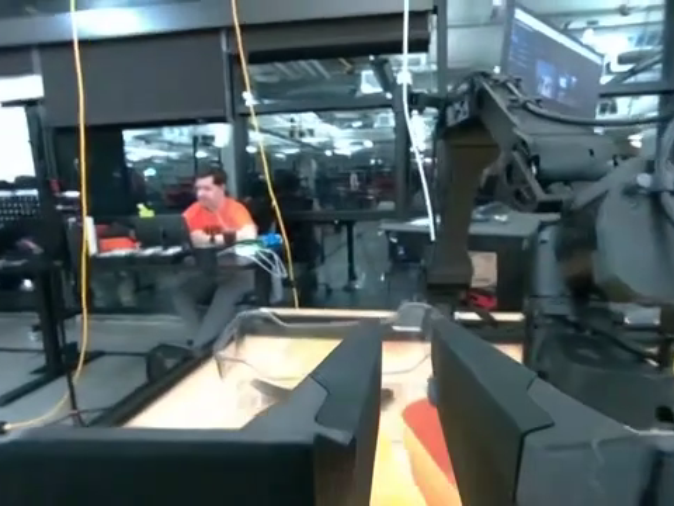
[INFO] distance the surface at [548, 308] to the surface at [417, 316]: 52 centimetres
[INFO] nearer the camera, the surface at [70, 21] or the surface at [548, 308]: The surface at [548, 308]
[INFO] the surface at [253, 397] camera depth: 58 centimetres
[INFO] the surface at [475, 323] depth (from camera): 78 centimetres
